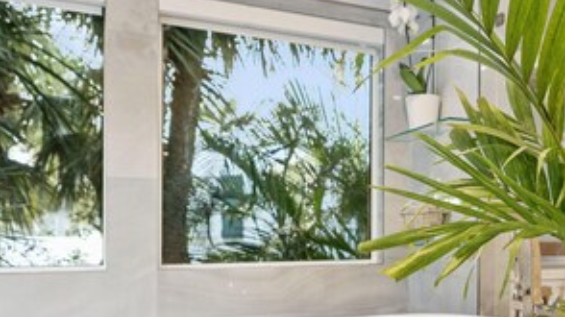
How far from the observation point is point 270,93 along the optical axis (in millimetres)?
2877

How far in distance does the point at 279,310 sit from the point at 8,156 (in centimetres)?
134

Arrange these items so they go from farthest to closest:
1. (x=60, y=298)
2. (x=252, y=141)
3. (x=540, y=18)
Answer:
(x=252, y=141) → (x=60, y=298) → (x=540, y=18)

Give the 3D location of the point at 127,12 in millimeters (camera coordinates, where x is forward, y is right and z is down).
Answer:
(2603, -639, -609)

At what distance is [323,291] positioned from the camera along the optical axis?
266cm

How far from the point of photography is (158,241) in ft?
8.29

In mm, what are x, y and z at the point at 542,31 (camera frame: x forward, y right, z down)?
(840, 415, -202)

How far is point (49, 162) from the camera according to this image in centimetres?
259

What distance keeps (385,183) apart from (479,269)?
2.55ft

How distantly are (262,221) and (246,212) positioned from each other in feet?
0.29

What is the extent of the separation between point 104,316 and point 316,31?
5.40 feet

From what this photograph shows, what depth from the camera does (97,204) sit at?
102 inches

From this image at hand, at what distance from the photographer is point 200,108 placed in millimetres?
2781

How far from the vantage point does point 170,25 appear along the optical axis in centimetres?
276

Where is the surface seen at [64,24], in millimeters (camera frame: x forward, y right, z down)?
(2685, -924, -565)

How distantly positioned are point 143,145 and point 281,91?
2.46ft

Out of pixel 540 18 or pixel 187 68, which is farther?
pixel 187 68

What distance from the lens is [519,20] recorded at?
836 millimetres

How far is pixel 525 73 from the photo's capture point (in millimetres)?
862

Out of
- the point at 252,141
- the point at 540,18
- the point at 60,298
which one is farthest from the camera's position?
the point at 252,141

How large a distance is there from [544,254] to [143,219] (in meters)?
1.73
